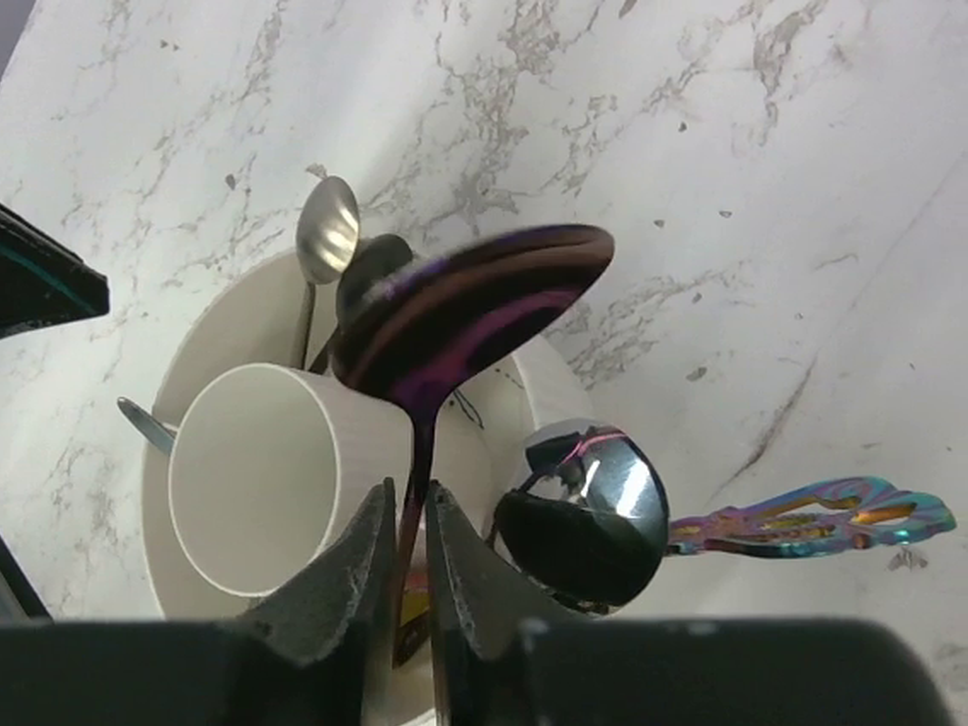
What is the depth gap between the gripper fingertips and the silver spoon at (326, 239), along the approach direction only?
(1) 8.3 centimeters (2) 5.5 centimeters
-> (1)
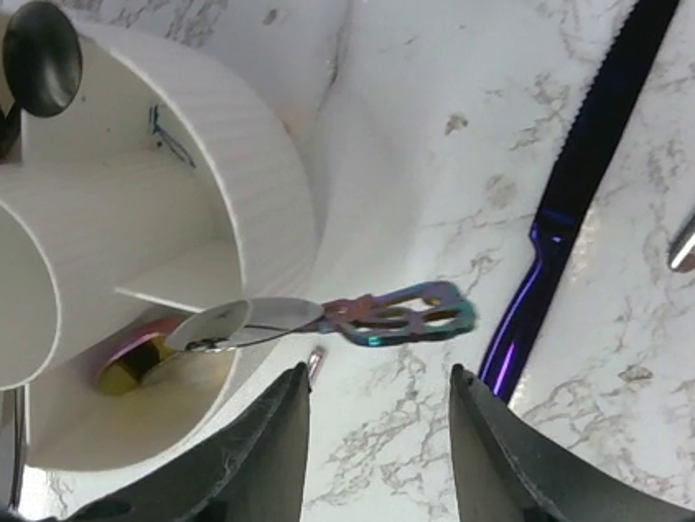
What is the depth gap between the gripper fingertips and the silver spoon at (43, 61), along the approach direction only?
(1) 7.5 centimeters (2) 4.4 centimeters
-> (1)
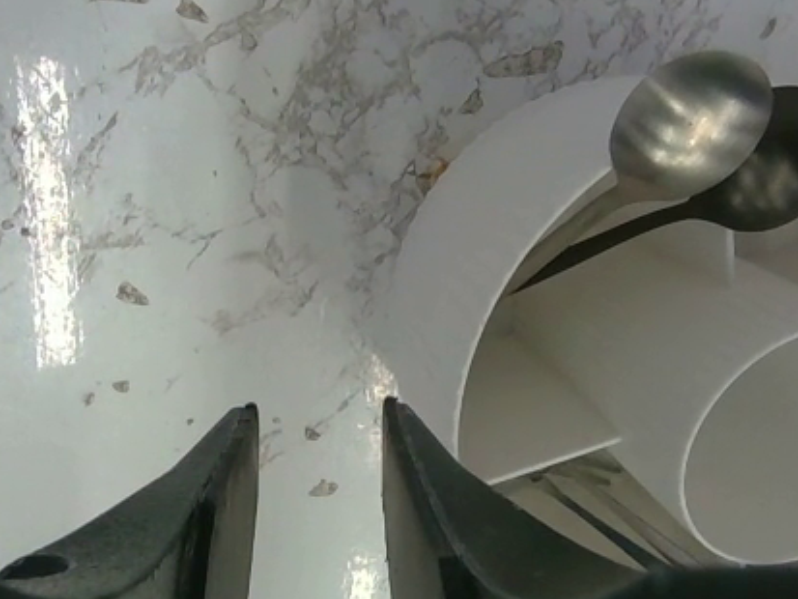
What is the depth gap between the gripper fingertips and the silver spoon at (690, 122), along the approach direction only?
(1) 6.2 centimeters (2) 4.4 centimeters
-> (2)
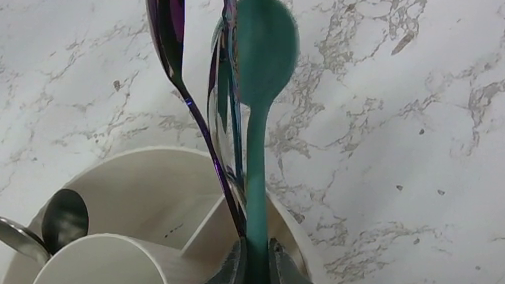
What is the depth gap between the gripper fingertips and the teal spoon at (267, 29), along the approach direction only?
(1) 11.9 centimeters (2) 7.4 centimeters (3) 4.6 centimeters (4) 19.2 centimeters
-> (2)
